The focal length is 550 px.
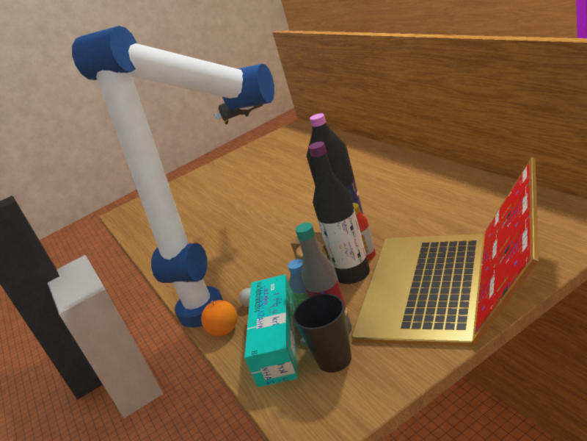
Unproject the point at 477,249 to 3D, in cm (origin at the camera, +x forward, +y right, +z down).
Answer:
(110.5, 36.8, 5.8)

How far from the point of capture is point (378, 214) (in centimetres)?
135.3

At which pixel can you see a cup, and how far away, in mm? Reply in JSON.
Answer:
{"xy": [328, 336], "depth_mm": 894}

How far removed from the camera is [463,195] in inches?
51.85

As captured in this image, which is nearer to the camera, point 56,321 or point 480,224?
point 480,224

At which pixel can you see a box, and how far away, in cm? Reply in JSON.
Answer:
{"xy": [271, 332], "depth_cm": 96.6}

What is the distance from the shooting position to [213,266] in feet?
4.467

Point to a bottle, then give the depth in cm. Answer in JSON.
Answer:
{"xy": [337, 220], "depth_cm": 107.1}

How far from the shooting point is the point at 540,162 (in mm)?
1228

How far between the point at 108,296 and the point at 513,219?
1.592 meters

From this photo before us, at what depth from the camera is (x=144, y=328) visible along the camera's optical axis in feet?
9.203

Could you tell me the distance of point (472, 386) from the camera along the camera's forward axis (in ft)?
6.360

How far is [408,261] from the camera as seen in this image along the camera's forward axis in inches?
44.73

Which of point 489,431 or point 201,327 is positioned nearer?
point 201,327

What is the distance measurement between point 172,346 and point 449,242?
179.9cm

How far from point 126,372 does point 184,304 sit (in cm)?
122.4

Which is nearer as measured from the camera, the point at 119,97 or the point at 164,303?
the point at 119,97

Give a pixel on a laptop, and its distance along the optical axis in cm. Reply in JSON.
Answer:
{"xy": [452, 277], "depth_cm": 105.3}

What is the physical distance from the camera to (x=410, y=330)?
96.3cm

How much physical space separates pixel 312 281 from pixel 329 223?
0.547ft

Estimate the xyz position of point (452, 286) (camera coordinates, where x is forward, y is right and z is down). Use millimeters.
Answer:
(1030, 296, 123)
